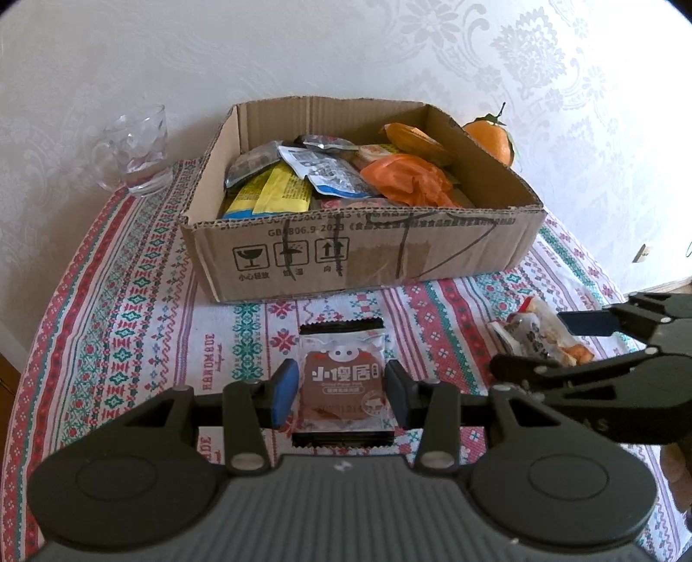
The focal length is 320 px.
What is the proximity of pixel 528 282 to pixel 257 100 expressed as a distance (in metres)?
0.37

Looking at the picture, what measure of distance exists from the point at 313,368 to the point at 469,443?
9.6 centimetres

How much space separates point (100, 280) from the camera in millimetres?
227

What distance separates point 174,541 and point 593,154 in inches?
30.29

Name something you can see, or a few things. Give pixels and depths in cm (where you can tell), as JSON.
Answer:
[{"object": "cardboard box", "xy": [346, 259], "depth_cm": 20.2}, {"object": "glass mug", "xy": [134, 151]}, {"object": "brown round snack packet", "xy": [341, 385], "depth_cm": 15.0}]

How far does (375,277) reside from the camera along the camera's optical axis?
8.67 inches

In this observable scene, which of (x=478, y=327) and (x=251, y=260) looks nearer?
(x=251, y=260)

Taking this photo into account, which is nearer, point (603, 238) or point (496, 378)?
point (496, 378)

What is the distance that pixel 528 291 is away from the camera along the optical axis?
0.24 metres

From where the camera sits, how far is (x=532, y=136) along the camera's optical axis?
1.436 feet

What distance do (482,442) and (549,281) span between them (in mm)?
175

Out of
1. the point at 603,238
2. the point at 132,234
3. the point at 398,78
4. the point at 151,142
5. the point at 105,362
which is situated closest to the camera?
the point at 105,362

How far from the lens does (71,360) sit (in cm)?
17.2

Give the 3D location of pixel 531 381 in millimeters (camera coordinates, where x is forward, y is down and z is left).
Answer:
(145, 48, -99)

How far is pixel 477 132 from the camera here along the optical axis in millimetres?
352

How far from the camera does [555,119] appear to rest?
415mm

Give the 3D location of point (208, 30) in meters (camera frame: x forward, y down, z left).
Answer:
(0.263, -0.306, 0.159)

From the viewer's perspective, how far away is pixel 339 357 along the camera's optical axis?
0.532ft
